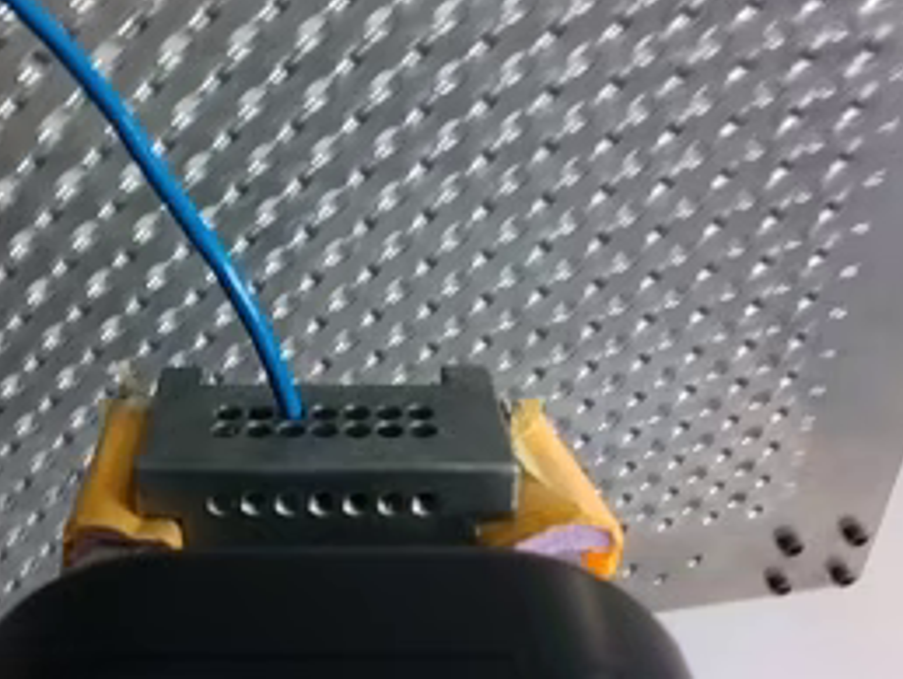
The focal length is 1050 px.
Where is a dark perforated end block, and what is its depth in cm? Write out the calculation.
Location: (390, 470)
Edges: (138, 456), (512, 456)
Size in the image = 512 - 138 = 374 px
Real size ~ 4.0 cm
Distance from the camera = focal length * real size / size in the image = 1050 * 4.0 / 374 = 11.2 cm
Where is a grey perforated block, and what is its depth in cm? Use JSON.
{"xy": [582, 92], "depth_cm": 32.6}
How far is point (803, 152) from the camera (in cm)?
34.8
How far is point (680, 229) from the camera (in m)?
0.363
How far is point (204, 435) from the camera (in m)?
0.116
